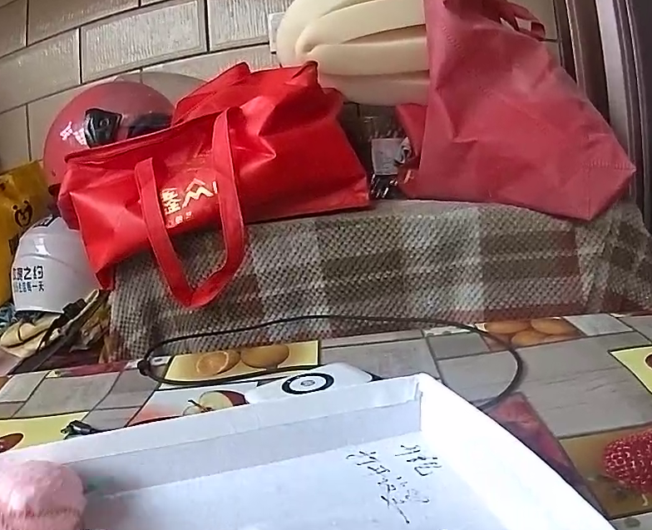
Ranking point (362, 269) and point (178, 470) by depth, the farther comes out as point (362, 269).
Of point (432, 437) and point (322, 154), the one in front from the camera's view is point (432, 437).
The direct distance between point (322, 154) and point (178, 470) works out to 17.6 in.
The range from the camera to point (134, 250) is 24.4 in.
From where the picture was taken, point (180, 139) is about 25.2 in away.
